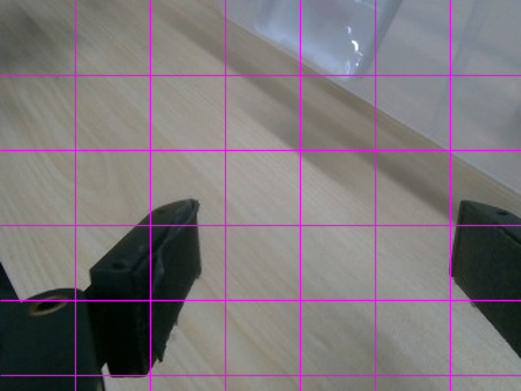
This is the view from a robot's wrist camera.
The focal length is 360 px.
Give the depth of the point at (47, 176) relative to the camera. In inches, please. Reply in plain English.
It's roughly 8.9 inches from the lens.
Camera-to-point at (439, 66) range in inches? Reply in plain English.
Maybe 8.6 inches.
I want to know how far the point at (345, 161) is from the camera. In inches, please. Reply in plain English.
7.7 inches or so.
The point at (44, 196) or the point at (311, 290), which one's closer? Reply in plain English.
The nearer one is the point at (311, 290).
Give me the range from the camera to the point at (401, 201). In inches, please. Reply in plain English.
Estimated at 7.0 inches.
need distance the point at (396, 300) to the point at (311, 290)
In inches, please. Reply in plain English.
1.5 inches
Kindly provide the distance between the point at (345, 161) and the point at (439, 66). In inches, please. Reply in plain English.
The distance is about 3.8 inches.
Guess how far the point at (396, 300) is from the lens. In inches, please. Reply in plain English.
Looks like 6.1 inches.
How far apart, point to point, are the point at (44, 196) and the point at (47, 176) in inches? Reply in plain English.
Estimated: 0.6 inches.
